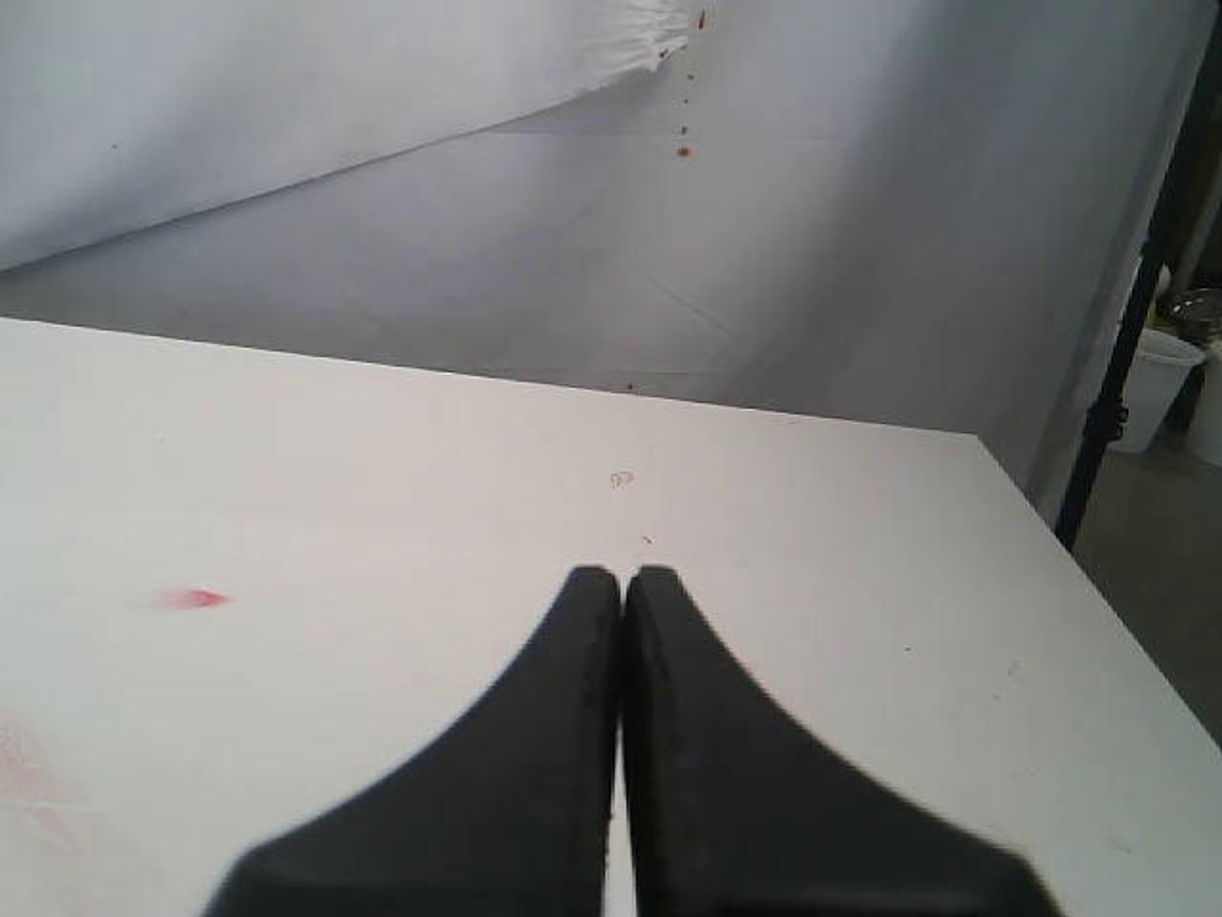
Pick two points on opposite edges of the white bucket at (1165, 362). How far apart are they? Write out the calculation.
Physical size ≈ 32.2 cm
Edges: (1139, 451), (1175, 336)
Size in the image = √((1175 − 1139)² + (451 − 336)²) = 121 px
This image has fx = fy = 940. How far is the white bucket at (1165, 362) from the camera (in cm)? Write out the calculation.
Depth = focal length × physical size / size in the image = 940 × 32.2 / 121 = 250.1 cm
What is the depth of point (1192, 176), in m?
0.895
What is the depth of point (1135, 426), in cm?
256.7
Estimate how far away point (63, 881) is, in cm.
30.4
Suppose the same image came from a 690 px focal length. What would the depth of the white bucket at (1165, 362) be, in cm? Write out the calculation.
Depth = focal length × physical size / size in the image = 690 × 32.2 / 121 = 183.6 cm
